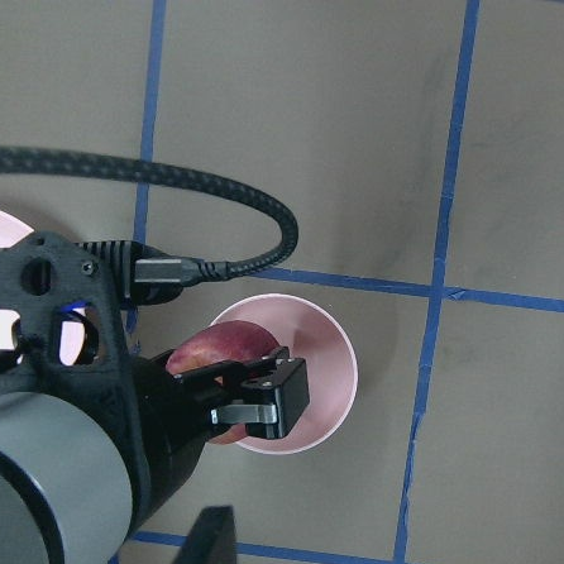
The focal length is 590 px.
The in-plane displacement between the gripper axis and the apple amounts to 3.9in to the left and 0.5in up.
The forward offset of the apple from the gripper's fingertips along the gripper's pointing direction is 8.3in.
